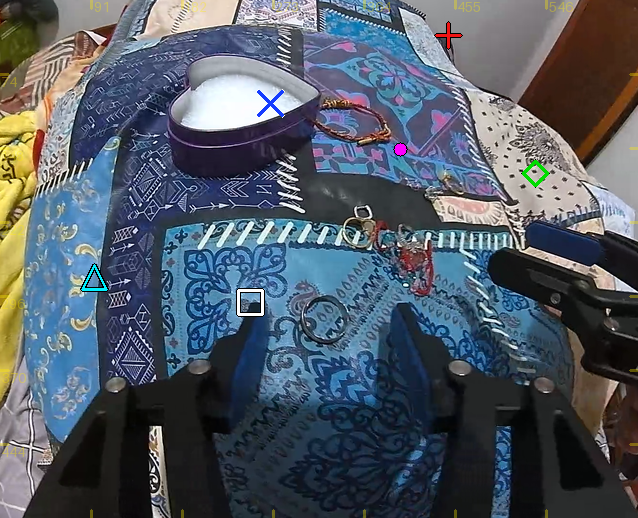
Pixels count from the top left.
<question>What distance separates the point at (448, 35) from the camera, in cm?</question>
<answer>Approximately 122.7 centimeters.</answer>
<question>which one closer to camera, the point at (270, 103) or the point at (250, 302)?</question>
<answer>That's the point at (250, 302).</answer>
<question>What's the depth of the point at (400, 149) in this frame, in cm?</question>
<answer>Estimated at 22.2 centimeters.</answer>
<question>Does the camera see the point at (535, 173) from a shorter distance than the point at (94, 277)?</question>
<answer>no</answer>
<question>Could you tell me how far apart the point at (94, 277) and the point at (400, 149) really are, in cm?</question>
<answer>They're about 23.9 centimeters apart.</answer>
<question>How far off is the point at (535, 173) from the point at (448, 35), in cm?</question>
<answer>Best guess: 161.7 centimeters.</answer>
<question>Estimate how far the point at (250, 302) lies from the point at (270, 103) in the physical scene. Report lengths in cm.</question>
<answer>Around 12.9 centimeters.</answer>
